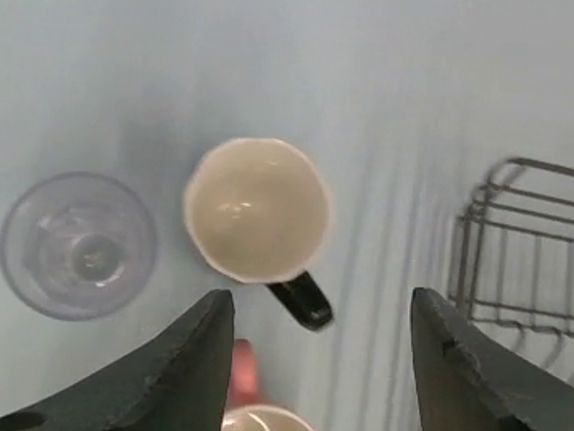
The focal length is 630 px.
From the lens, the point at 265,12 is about 19.6 inches away.
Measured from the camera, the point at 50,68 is 18.0 inches away.
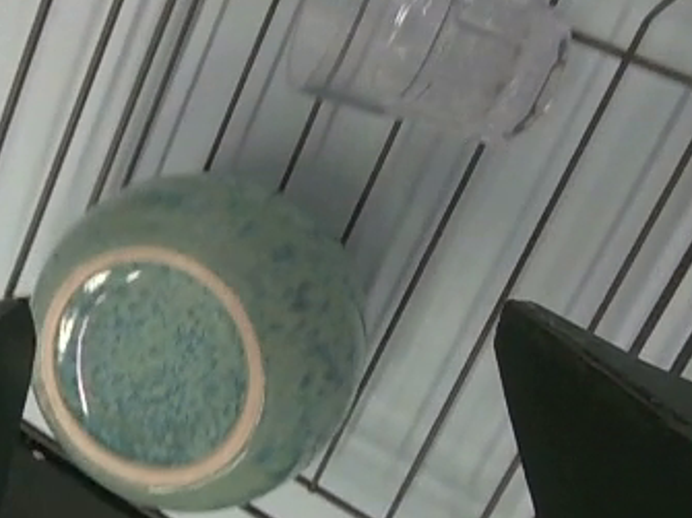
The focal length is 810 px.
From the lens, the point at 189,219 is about 9.0 inches away.
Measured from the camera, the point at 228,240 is 8.9 inches away.
